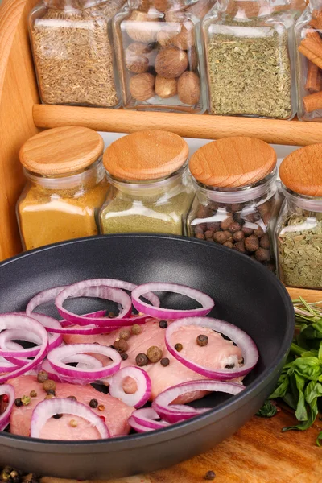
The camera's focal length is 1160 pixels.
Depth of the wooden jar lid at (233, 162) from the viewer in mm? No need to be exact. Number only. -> 847
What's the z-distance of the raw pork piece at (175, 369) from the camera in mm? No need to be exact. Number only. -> 798
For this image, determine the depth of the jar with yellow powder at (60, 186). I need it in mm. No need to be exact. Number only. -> 887
